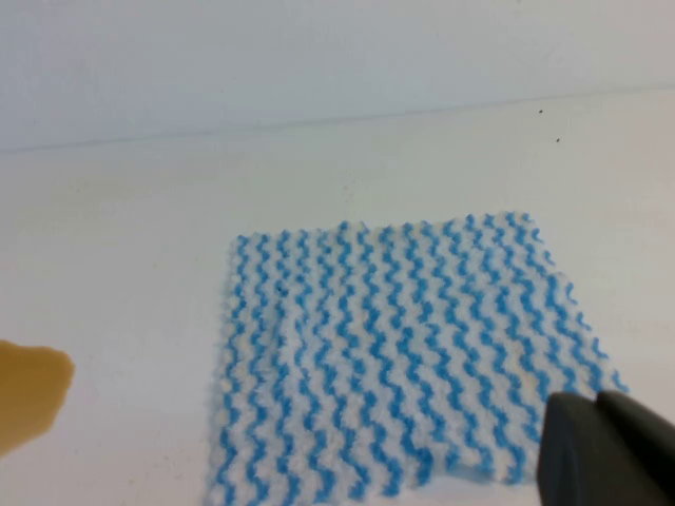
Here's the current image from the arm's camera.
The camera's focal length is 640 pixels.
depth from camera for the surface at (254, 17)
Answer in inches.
20.6
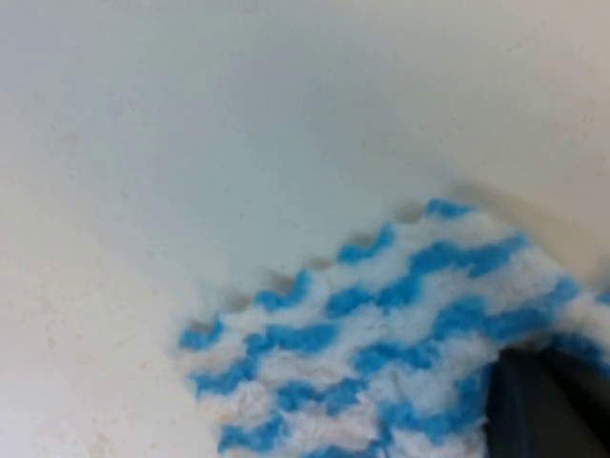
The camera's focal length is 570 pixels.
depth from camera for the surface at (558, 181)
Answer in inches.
4.6
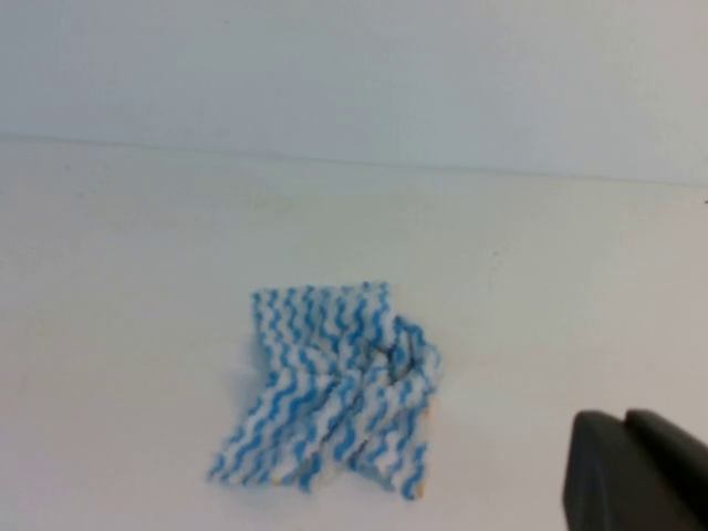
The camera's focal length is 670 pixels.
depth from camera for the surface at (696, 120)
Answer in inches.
22.3
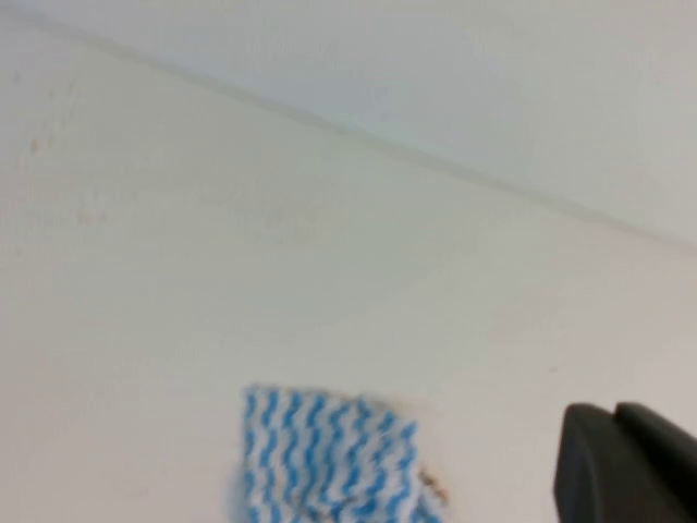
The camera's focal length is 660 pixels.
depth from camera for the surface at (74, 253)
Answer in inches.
16.4
